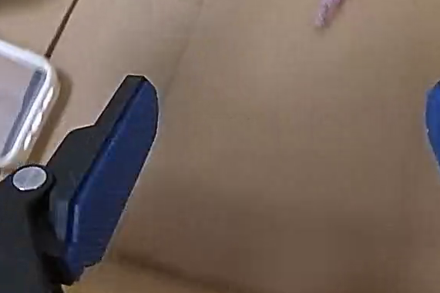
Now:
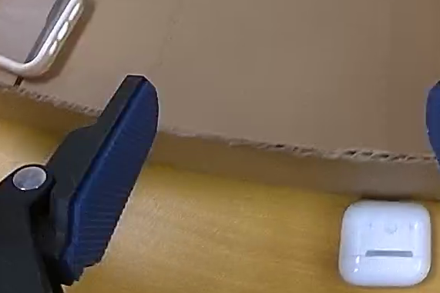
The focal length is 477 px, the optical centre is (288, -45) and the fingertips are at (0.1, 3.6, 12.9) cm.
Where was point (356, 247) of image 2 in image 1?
out of view
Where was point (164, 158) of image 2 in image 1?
[148, 287]
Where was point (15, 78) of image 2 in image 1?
out of view
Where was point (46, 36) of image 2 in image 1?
[21, 125]
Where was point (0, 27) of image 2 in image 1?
out of view
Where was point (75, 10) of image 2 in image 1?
[49, 95]
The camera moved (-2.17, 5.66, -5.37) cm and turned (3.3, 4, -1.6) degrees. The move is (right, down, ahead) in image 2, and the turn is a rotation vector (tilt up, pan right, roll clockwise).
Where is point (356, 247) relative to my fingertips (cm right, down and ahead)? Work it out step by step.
In image 1: out of view, so can't triangulate
Depth by eye ≈ 18.4 cm
Right of the camera ≈ 3.1 cm
Down from the camera ≈ 13.2 cm
From the fingertips = (right, down, depth) - fingertips = (3.1, 13.2, 18.4) - (0.1, 3.6, 12.9) = (3.0, 9.6, 5.5) cm
Between the fingers? no
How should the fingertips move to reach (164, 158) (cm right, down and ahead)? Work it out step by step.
In image 1: (148, 287)
Lens distortion: too large to triangulate
Depth by eye ≈ 20.9 cm
Right of the camera ≈ -6.0 cm
Down from the camera ≈ 9.8 cm
From the fingertips = (right, down, depth) - fingertips = (-6.0, 9.8, 20.9) - (0.1, 3.6, 12.9) = (-6.1, 6.2, 8.0) cm
Between the fingers? no
